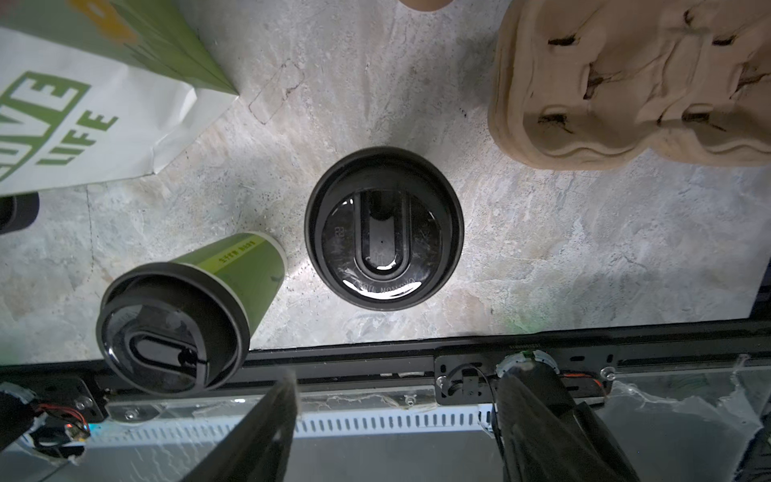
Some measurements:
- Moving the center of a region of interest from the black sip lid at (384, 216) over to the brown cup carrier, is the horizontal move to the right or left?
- Right
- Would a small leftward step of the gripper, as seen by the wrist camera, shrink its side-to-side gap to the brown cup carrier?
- No
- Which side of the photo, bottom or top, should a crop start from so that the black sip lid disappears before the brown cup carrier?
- Bottom
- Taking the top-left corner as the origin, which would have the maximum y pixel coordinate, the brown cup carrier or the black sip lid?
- The black sip lid
